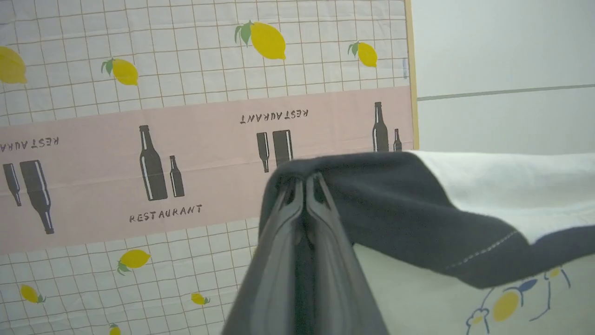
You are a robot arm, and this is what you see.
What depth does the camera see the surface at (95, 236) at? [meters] The camera is 0.598 m from the surface at (95, 236).
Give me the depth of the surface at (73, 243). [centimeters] Maybe 59.4 cm.
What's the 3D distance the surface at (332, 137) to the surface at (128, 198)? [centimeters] They're about 56.9 cm apart.
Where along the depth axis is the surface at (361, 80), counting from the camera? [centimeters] Looks like 61.1 cm.
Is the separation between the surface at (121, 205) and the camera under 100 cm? yes
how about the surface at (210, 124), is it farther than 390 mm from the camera yes
